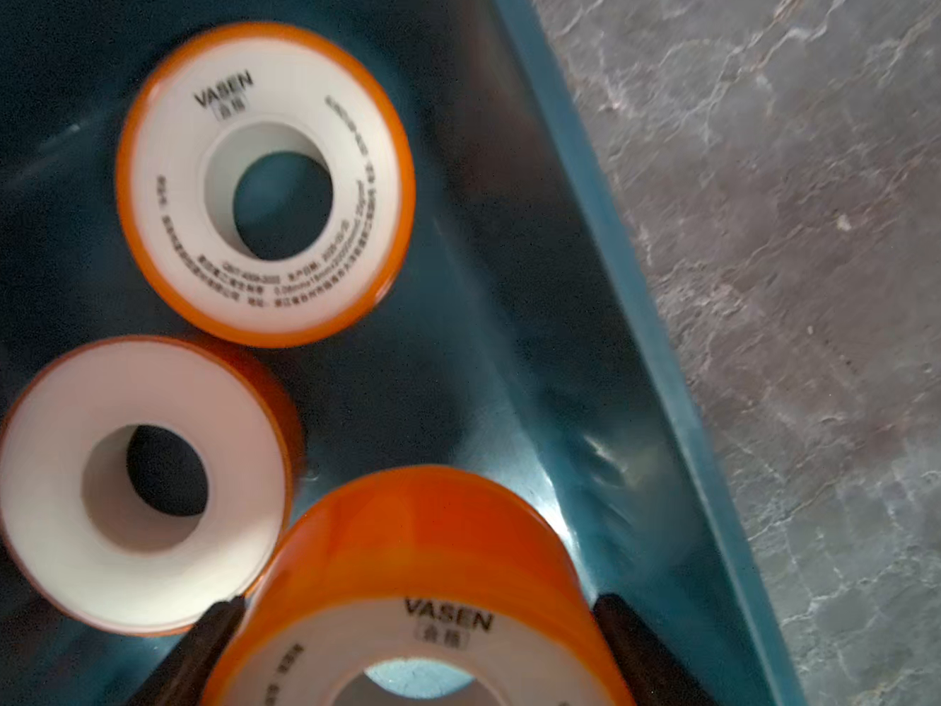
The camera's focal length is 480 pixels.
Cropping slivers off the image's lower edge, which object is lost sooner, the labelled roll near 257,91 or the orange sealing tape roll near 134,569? the orange sealing tape roll
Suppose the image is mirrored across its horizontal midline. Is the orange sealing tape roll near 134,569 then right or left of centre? left
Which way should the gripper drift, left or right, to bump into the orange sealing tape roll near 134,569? left
